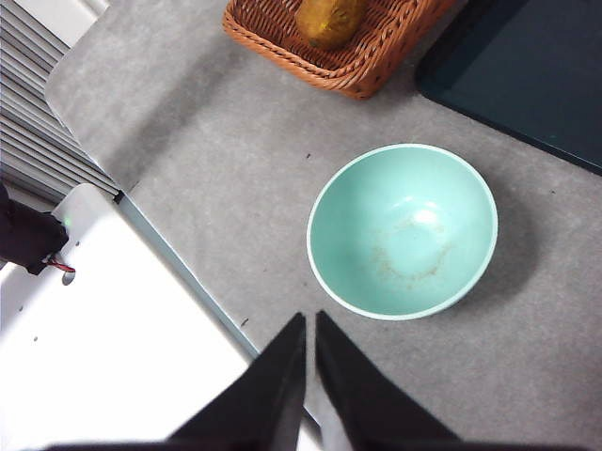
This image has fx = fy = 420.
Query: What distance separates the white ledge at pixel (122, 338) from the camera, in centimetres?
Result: ~38.9 cm
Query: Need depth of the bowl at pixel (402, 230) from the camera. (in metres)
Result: ~0.322 m
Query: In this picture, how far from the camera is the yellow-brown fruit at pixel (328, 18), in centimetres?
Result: ~38.0 cm
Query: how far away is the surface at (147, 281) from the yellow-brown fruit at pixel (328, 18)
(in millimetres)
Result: ~295 mm
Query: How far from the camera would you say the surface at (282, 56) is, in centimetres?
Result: ~36.1 cm
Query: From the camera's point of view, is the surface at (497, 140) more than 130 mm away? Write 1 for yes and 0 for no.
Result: 1
